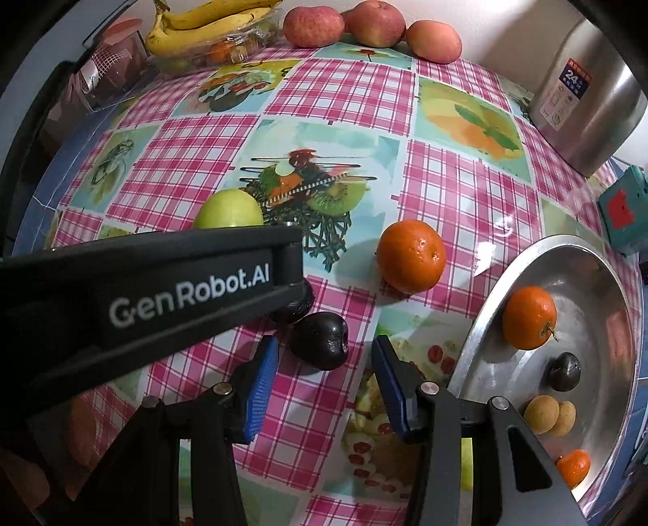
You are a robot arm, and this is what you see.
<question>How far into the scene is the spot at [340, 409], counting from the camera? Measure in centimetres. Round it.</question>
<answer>12 centimetres</answer>
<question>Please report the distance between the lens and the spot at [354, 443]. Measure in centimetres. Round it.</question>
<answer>11 centimetres</answer>
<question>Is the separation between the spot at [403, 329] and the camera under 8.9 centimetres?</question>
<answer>no</answer>
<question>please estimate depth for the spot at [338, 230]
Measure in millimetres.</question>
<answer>143 millimetres</answer>
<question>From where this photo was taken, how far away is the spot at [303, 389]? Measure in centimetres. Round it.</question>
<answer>12 centimetres</answer>
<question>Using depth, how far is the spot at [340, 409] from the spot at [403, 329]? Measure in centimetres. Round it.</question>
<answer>5 centimetres</answer>
